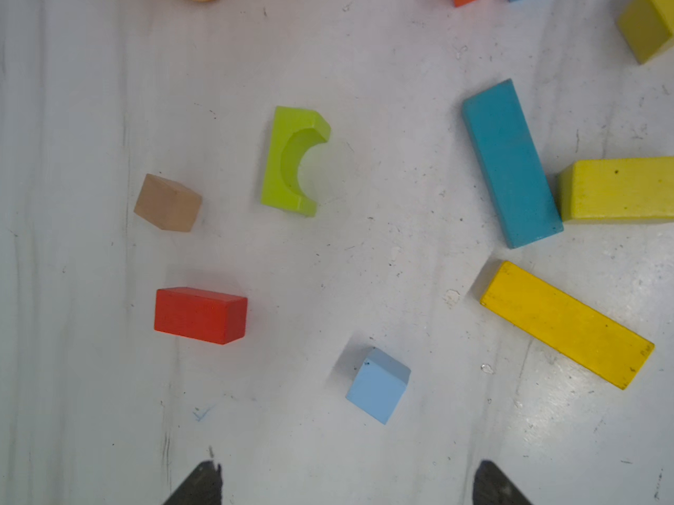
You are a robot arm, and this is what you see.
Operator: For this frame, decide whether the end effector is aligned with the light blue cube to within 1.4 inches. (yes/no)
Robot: No.
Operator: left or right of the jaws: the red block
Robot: Left.
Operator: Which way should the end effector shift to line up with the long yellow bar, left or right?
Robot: Right.
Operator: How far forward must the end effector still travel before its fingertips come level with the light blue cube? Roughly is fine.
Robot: ~4 inches.
